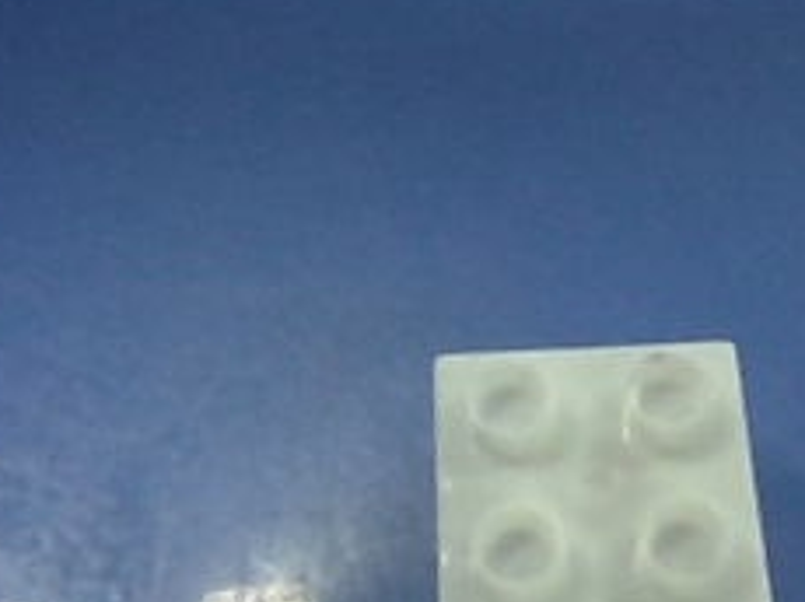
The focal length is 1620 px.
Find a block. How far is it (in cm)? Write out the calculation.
Position in the image: (596, 477)
Edge pixels: (437, 510), (752, 505)
Size in pixels = √((752 - 437)² + (510 - 505)²) = 315 px
True size ≈ 3.2 cm
Depth = focal length · true size / size in pixels = 1620 · 3.2 / 315 = 16.5 cm
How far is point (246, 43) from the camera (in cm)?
22.4
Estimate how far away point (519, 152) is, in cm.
21.2
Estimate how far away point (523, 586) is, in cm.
15.6
